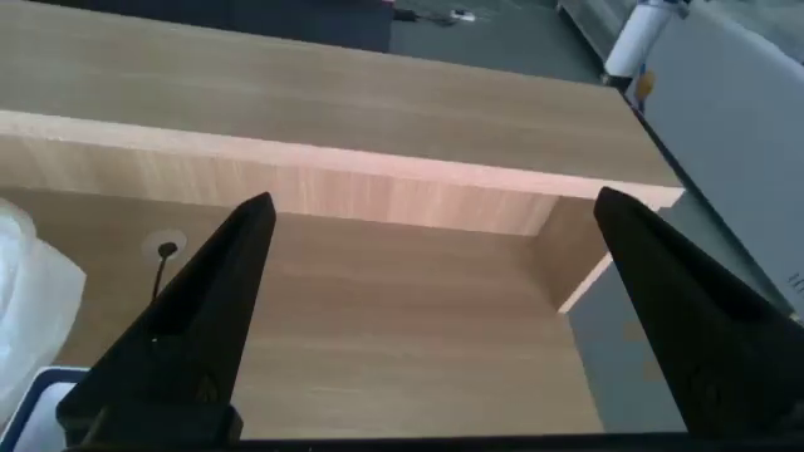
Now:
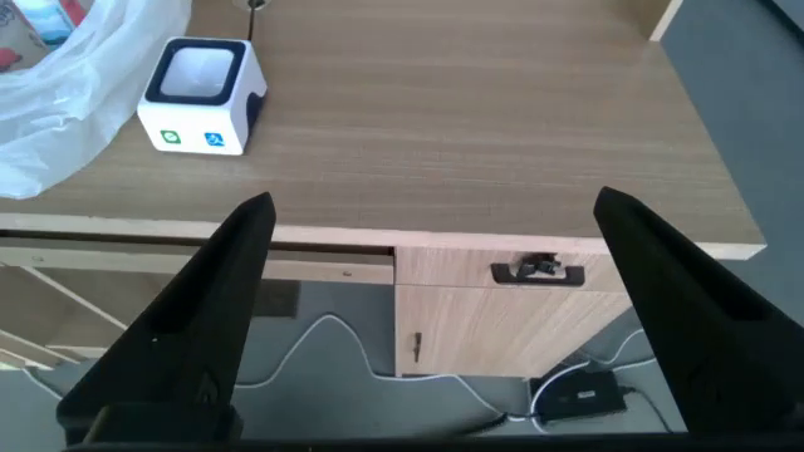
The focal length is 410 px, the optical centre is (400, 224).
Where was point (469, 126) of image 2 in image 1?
[376, 425]
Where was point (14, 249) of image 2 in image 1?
out of view
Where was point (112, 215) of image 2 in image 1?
out of view
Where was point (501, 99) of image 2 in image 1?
[413, 385]
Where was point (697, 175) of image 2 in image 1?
out of view
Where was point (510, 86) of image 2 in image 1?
[424, 364]
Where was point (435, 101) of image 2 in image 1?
[344, 387]
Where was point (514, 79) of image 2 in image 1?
[429, 355]
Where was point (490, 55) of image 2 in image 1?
[408, 320]
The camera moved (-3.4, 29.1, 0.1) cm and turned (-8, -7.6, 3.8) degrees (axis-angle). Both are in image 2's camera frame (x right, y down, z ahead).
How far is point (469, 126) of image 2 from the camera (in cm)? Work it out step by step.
Match in image 1: (376, 425)
Lens distortion: small
Corrected for the turn = (376, 425) rotated by (8, 7.6, -3.8) degrees = (441, 358)
Shift in y = 358 - 126 = 232 px
Pixels from centre = 358 - 224 = 134 px
Depth = (focal length * move down - pixels from centre * move ahead) / shift = (410 * 29.1 - 134 * 0.1) / 232 = (11931 - 13.4) / 232 = 11917.6 / 232 = 51.4 cm
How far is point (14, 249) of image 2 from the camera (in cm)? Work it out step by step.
Match in image 1: out of view, so can't triangulate
Depth by eye ≈ 51.8 cm
